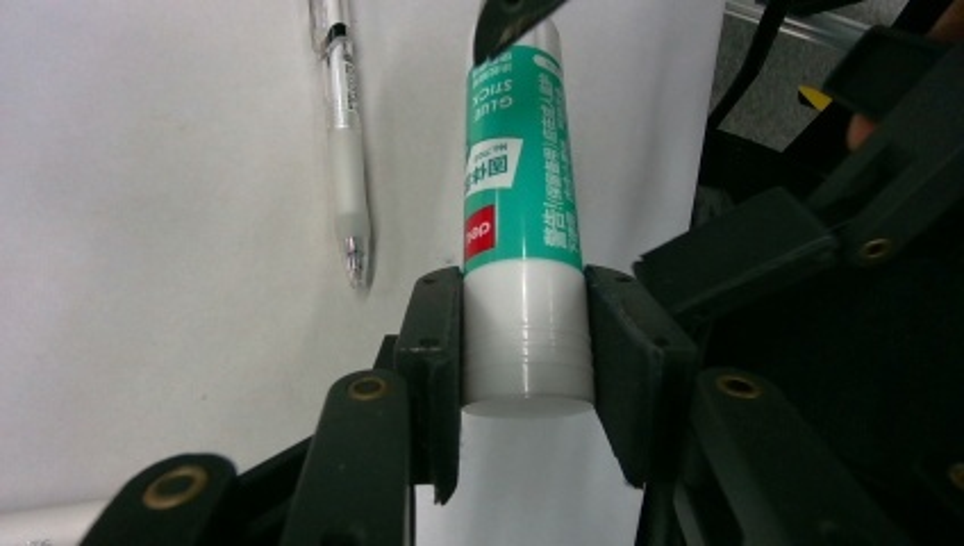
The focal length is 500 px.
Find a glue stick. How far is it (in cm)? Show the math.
Location: (519, 185)
Edges: (464, 218), (575, 216)
Span in pixels = √((575 - 464)² + (218 - 216)²) = 111 px
Actual span ≈ 2.0 cm
Distance from the camera = focal length × actual span / span in pixels = 500 × 2.0 / 111 = 9.0 cm
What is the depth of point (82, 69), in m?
0.170
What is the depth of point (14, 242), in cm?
15.3
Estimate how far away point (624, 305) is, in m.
0.076
